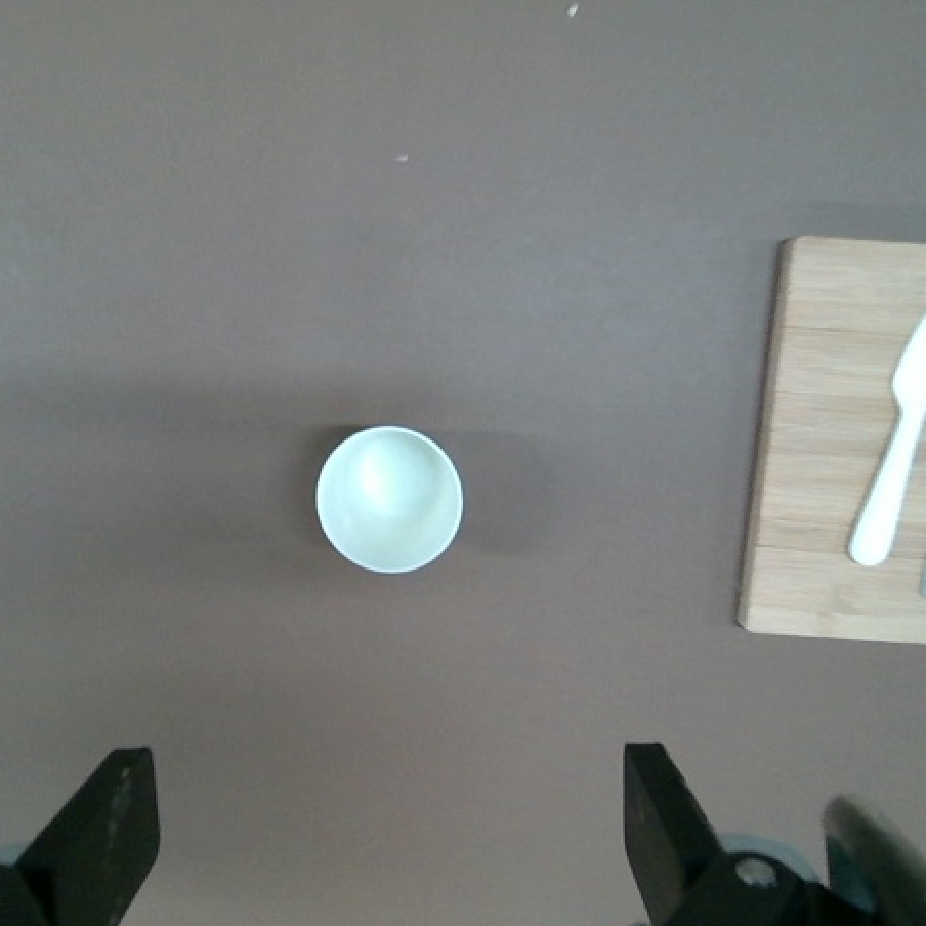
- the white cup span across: 0.080 meters
